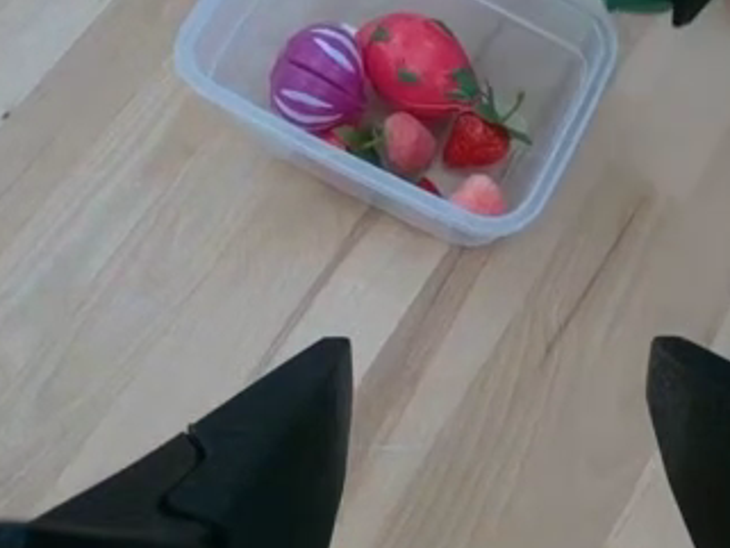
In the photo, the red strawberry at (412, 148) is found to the left of the gripper.
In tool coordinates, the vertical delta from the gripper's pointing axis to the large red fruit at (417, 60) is 1.9 cm up.
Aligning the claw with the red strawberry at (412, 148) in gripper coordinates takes 2.5 cm left and 2.4 cm down.
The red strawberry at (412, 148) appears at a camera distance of 37.0 cm.
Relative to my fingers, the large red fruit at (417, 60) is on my left.
